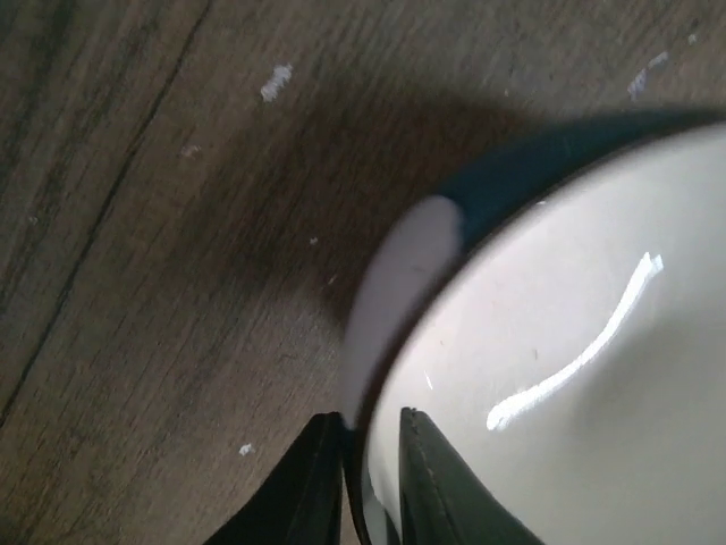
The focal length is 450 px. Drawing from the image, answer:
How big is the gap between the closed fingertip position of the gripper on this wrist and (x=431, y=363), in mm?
25

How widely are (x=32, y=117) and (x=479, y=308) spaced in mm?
111

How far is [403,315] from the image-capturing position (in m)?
0.088

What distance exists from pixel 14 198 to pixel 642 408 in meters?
0.174

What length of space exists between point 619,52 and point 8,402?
0.611ft

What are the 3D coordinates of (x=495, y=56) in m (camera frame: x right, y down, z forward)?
(0.031, -0.053, 0.107)

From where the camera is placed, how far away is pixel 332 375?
134 millimetres

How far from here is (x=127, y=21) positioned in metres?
0.092

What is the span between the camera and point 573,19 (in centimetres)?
10.6

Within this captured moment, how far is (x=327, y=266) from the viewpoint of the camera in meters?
0.121

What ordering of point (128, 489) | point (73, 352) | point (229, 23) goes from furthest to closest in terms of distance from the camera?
point (128, 489), point (73, 352), point (229, 23)

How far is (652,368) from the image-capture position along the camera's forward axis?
0.126 meters

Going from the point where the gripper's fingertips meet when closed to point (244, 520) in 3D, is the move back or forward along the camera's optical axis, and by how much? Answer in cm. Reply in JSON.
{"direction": "back", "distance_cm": 4.1}

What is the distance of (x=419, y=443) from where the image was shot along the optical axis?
0.075m

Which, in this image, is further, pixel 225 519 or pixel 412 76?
pixel 225 519

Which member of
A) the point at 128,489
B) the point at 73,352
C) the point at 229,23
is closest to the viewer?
the point at 229,23

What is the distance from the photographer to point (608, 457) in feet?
0.422

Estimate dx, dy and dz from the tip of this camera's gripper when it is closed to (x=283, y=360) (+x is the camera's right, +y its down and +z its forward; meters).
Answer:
(-0.025, -0.010, 0.034)

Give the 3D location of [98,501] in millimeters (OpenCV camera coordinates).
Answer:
(-85, 71, 138)

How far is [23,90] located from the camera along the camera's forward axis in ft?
0.309

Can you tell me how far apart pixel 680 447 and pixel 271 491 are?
0.415 feet

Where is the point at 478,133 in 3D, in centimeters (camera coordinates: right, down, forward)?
(2.8, -3.7, 11.3)

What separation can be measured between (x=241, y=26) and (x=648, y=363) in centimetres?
13.7

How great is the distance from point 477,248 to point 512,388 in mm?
55

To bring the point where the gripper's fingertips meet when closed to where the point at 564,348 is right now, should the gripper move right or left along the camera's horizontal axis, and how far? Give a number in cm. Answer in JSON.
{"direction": "right", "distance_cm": 5.4}

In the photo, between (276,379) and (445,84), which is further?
(276,379)
